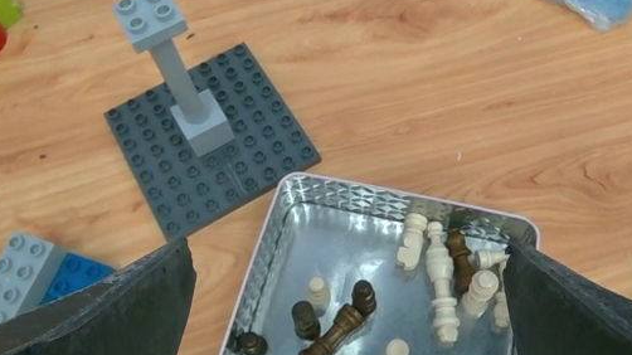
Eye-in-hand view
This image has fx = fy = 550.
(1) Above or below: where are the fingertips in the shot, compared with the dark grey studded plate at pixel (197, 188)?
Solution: Below
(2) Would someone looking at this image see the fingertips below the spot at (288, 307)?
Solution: No
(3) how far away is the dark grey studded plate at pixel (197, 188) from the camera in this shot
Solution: About 40 centimeters
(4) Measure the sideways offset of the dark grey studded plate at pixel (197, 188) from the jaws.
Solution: Left: 11 centimeters
